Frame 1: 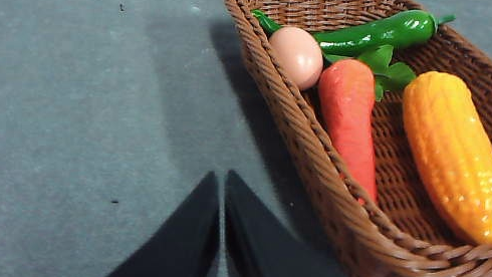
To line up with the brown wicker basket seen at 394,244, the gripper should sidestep right.
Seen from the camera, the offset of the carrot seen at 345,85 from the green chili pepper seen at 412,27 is 3.1 inches to the left, 1.9 inches down and 3.0 inches back.
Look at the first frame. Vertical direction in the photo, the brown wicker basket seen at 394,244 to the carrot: up.
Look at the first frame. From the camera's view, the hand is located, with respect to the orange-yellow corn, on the left.
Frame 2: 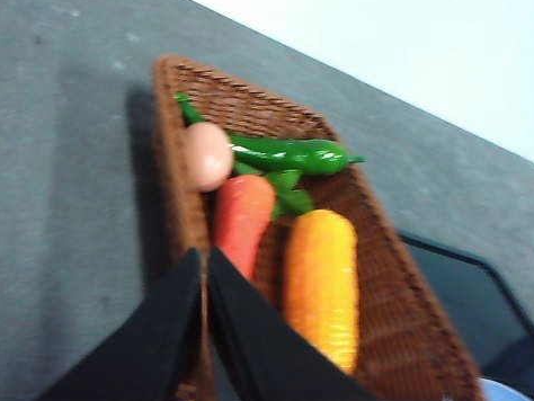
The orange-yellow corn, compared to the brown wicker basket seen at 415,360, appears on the left side in the image.
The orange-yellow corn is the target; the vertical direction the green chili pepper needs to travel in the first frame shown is down.
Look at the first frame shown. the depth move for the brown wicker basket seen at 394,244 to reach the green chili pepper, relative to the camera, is farther
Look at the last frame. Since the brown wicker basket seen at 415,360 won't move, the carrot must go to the right in the image to meet it.
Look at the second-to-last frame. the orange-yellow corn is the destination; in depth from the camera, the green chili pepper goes closer
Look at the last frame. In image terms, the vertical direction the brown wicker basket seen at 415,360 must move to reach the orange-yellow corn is up.
